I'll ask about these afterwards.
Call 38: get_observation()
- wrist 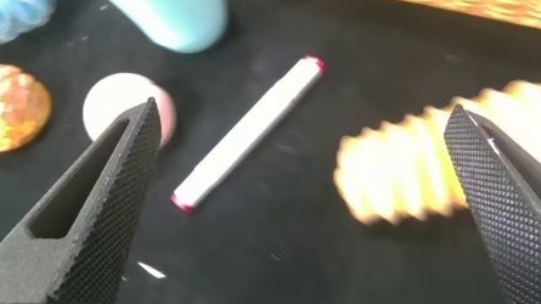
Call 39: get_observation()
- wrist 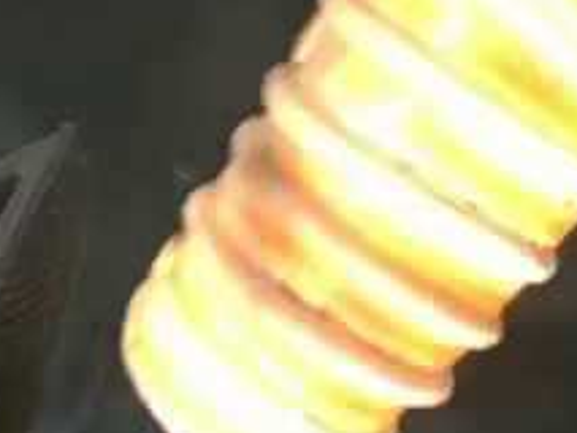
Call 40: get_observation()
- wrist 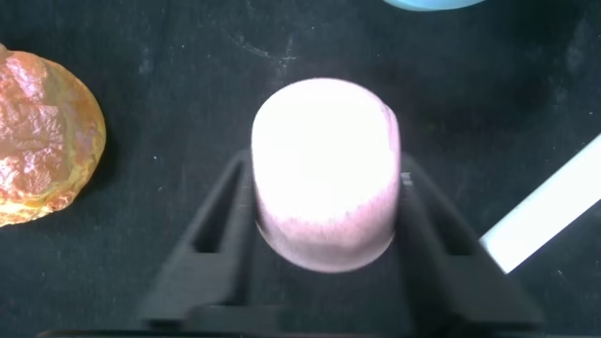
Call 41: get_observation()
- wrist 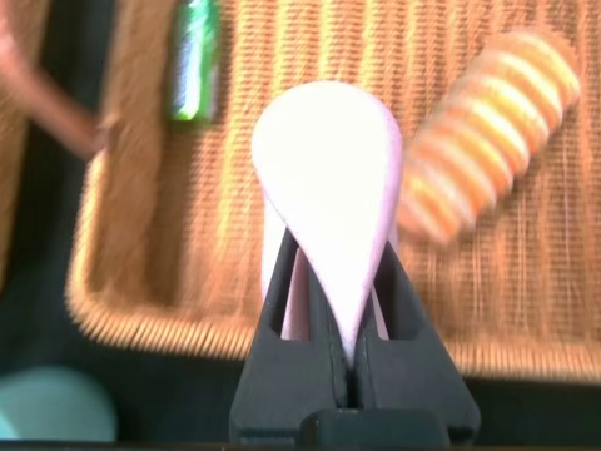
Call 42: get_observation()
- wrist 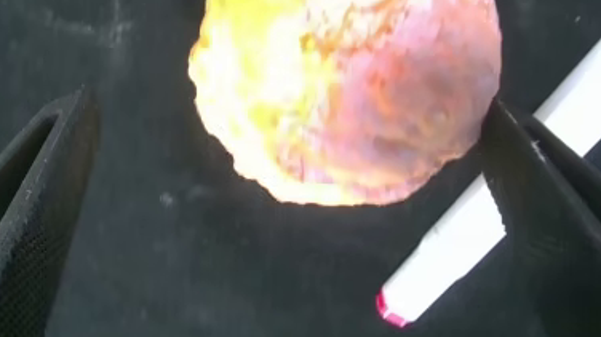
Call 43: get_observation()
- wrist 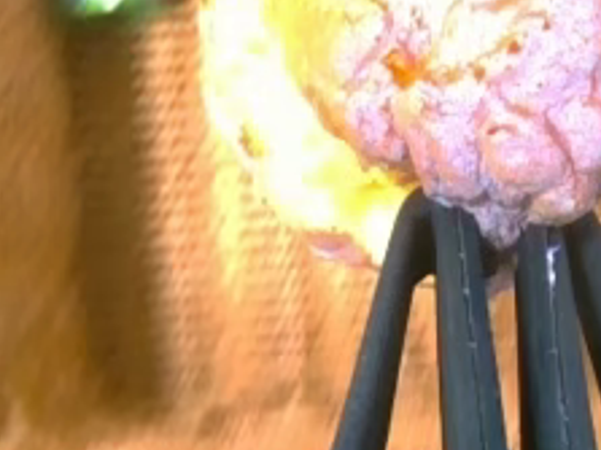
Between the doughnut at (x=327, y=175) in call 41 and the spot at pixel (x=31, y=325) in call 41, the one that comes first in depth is the doughnut at (x=327, y=175) in call 41.
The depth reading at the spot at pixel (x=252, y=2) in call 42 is 11 cm.
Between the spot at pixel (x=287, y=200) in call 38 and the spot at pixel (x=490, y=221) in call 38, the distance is 20 cm.
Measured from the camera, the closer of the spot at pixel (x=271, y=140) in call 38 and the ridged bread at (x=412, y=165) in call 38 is the ridged bread at (x=412, y=165) in call 38.
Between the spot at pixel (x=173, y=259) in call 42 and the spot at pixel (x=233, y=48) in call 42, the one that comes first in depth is the spot at pixel (x=233, y=48) in call 42.
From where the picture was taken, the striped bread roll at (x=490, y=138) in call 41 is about 23 cm away.
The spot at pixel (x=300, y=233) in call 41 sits 9 cm from the camera.
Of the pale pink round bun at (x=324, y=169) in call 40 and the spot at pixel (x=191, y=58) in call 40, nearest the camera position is the pale pink round bun at (x=324, y=169) in call 40.
